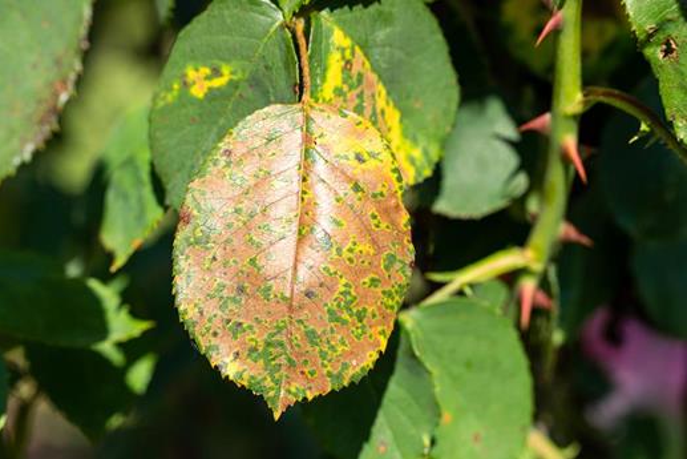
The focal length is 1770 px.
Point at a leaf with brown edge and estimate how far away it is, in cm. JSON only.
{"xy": [294, 252], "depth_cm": 28.6}
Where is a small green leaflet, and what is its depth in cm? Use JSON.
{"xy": [129, 188], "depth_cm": 35.1}
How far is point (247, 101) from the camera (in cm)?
30.9
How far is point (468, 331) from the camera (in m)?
0.340
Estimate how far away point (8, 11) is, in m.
0.314
